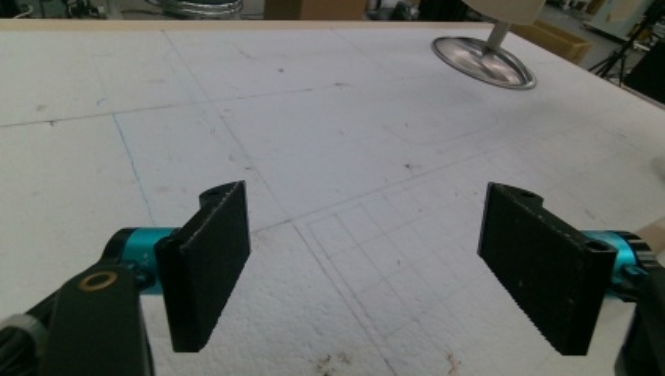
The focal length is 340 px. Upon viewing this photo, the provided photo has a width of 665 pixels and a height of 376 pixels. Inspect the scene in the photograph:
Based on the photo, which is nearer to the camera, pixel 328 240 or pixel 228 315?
pixel 228 315

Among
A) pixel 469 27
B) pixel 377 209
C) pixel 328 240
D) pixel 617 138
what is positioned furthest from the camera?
pixel 469 27

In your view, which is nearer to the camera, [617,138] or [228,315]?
[228,315]

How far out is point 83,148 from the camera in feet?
0.649

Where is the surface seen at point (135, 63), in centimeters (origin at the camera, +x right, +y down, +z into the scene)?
(-16.1, -10.2, 27.5)

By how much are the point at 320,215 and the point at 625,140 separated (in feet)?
1.311

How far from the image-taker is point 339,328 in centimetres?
15.3

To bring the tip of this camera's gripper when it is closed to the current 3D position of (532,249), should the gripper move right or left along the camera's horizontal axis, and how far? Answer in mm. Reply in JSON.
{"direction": "right", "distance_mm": 38}

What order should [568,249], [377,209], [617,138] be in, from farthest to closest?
[617,138]
[377,209]
[568,249]

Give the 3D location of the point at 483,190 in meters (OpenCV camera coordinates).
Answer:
(0.113, 0.002, 0.255)

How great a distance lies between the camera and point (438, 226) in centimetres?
21.5

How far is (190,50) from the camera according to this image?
1.018 feet

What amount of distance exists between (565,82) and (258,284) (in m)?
0.545

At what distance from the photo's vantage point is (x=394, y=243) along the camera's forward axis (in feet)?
0.646

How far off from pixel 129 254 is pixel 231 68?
26.7 centimetres

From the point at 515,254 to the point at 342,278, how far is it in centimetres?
9.9

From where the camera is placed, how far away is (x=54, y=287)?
0.138 m

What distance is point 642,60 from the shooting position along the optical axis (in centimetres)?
213.7

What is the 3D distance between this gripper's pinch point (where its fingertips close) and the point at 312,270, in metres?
0.071

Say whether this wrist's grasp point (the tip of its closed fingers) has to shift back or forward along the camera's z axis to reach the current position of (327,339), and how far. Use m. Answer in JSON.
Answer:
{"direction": "forward", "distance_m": 0.035}

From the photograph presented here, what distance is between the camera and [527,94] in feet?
1.385

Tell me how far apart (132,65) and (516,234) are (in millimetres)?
301

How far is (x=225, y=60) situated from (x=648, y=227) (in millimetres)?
381

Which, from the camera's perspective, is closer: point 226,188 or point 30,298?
point 226,188

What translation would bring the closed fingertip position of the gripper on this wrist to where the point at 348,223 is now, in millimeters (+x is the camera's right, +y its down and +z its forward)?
(0, 13, 87)

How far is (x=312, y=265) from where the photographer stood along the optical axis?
0.174 meters

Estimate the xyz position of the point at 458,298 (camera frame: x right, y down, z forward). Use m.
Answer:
(0.067, 0.058, 0.179)
